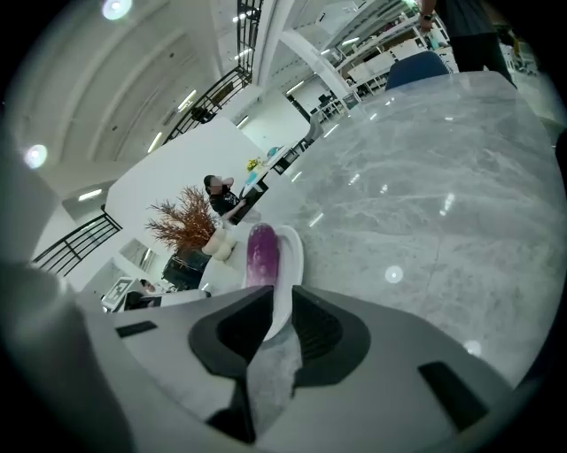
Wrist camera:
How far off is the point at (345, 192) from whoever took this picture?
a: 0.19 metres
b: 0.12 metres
a
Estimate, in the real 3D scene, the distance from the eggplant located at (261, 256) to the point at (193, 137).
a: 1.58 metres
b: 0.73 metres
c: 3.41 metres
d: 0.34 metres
c
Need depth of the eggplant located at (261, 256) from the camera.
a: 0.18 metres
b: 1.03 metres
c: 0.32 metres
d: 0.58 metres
a
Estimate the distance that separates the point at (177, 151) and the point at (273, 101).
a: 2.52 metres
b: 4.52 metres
b
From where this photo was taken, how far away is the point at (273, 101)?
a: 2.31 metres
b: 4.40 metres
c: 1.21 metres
b
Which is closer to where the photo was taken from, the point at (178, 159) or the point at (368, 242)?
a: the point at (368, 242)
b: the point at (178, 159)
a
